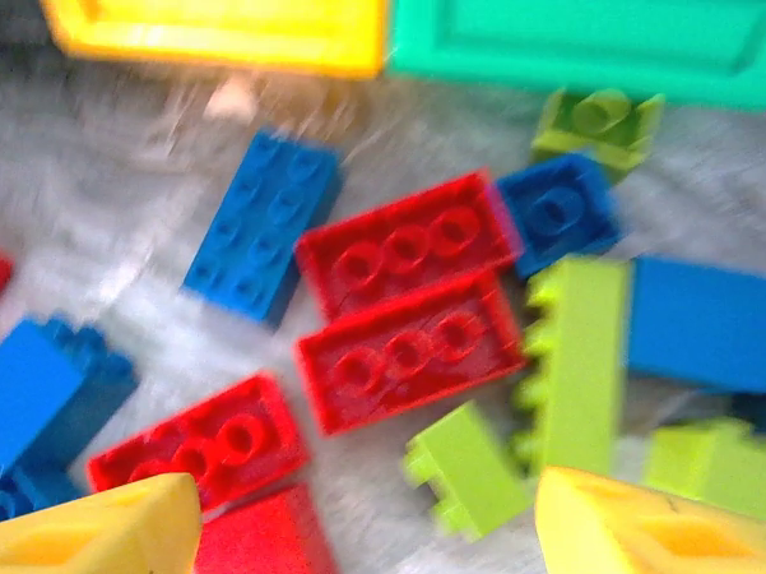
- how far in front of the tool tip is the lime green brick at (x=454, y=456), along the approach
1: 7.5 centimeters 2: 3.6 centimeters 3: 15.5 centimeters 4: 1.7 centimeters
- 2
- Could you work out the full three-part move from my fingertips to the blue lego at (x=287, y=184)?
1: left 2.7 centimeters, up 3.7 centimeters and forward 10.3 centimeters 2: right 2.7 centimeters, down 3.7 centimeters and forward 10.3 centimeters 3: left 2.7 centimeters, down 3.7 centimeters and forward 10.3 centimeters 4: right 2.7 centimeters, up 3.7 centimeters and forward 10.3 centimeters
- 1
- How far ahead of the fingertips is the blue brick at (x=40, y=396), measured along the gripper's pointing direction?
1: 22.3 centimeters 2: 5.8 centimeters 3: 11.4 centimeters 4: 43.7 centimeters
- 2
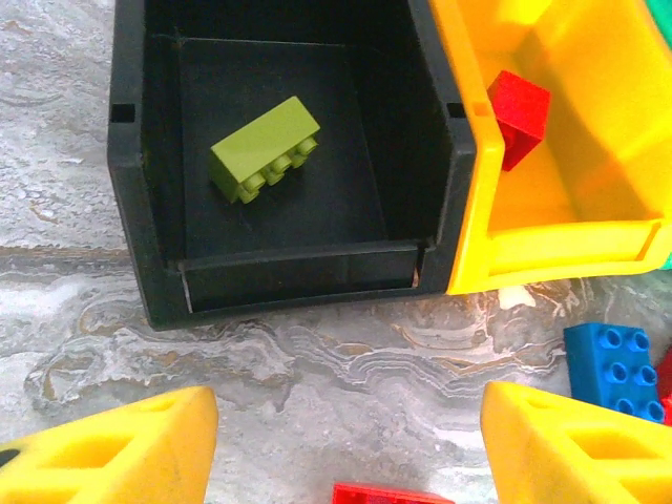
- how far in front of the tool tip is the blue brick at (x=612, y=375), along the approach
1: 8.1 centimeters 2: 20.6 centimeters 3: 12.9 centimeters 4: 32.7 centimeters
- 1
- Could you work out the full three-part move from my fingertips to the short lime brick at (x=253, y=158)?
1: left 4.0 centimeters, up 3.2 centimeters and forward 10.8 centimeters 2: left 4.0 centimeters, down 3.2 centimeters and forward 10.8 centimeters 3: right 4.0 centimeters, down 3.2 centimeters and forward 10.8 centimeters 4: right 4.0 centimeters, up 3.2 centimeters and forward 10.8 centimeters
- 1
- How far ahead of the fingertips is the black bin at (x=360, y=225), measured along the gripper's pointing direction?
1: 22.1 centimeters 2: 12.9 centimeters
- 2
